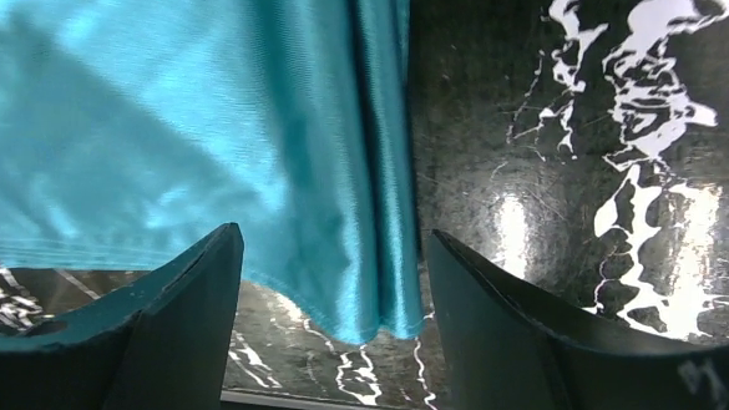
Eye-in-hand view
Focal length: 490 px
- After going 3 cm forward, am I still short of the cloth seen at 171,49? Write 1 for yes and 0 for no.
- 1
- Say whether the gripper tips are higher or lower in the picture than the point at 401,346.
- higher
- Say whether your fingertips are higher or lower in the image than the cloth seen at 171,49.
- lower
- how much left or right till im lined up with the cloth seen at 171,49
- 0.048 m to the left
